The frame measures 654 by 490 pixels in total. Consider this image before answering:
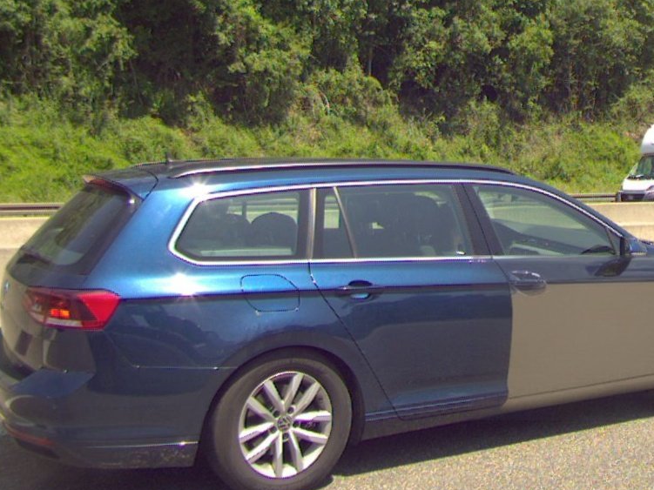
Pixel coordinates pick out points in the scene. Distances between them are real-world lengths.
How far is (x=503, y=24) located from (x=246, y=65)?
15155mm

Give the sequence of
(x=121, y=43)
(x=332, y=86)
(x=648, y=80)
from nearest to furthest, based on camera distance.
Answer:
1. (x=121, y=43)
2. (x=332, y=86)
3. (x=648, y=80)

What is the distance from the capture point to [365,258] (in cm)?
400

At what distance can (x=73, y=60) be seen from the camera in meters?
34.2

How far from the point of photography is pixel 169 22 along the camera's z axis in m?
37.8

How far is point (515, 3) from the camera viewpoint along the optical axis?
4380 centimetres

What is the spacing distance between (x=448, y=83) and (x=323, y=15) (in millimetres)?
7766

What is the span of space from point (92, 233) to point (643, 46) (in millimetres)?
51752

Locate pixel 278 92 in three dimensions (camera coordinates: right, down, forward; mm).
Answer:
(-2100, -6467, 37724)

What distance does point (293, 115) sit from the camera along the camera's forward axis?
3673cm

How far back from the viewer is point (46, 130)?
105 ft

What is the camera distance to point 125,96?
35.4 metres

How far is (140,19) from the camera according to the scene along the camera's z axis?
123ft

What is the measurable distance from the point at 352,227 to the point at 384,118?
1339 inches

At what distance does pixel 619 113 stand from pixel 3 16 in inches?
1296

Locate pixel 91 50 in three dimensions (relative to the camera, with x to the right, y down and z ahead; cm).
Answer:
(-951, -766, 3556)

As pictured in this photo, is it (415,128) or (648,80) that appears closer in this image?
(415,128)

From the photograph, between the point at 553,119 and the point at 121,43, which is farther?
the point at 553,119

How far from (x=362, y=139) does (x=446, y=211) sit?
33.5 meters

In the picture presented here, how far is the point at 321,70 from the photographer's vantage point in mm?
40317

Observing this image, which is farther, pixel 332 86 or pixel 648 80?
pixel 648 80

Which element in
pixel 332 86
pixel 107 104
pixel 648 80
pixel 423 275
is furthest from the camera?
pixel 648 80

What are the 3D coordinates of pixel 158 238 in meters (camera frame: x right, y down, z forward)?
(-0.74, -0.03, 3.92)
